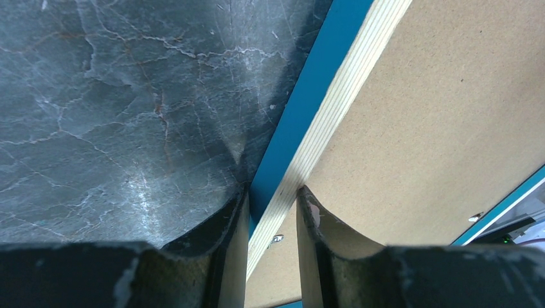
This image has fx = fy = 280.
Behind the point at x=9, y=110, at a greater camera distance, sits the point at x=282, y=292, by 19 centimetres.
The point at x=245, y=112 and the point at x=198, y=38 differ in depth, and the closer of them is the point at x=198, y=38.
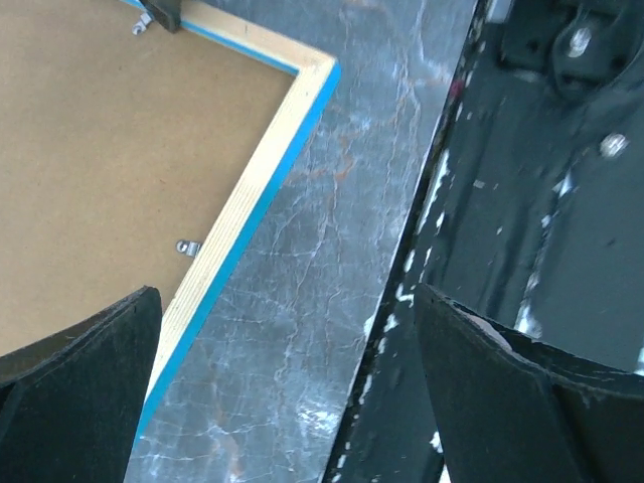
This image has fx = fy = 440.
Behind the point at x=76, y=326, at a greater camera distance, sits the point at x=614, y=68, by 12 centimetres.
